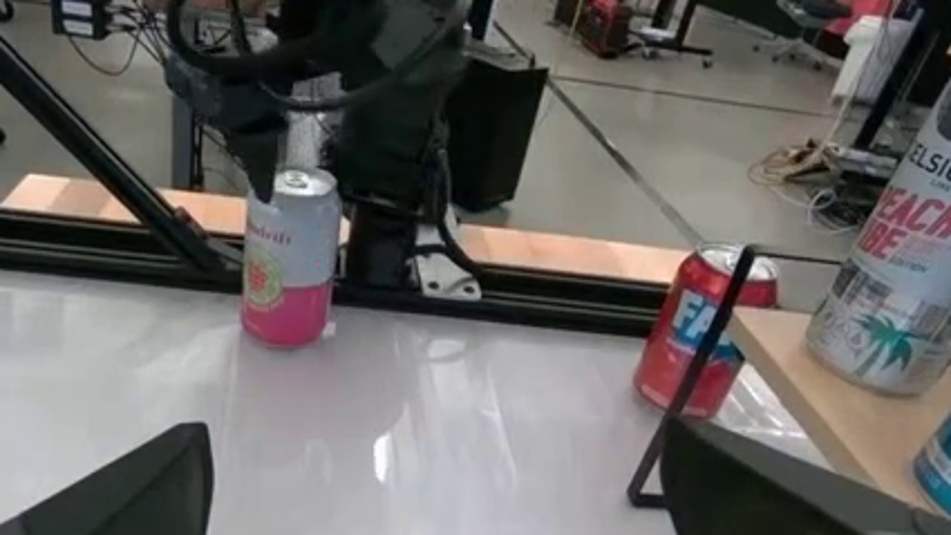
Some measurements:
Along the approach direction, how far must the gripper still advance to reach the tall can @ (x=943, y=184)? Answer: 7.4 in
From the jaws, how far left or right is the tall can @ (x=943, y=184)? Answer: right: 8.4 in
